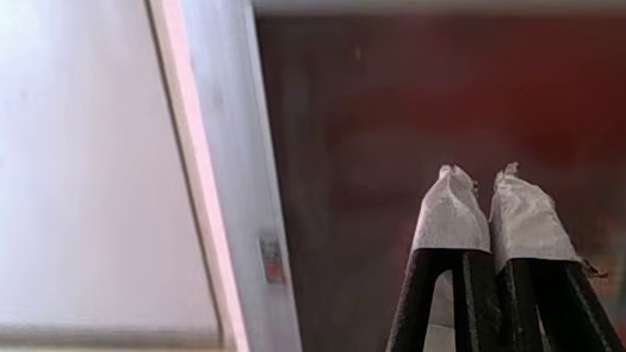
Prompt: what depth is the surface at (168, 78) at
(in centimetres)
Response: roughly 108.7 cm

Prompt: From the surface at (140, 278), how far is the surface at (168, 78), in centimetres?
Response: roughly 38.0 cm

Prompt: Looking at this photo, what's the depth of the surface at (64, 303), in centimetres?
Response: roughly 136.3 cm

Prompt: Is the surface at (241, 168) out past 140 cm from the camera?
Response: no

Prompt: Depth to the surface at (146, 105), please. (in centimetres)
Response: roughly 111.7 cm

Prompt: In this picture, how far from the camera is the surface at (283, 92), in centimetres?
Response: roughly 82.8 cm

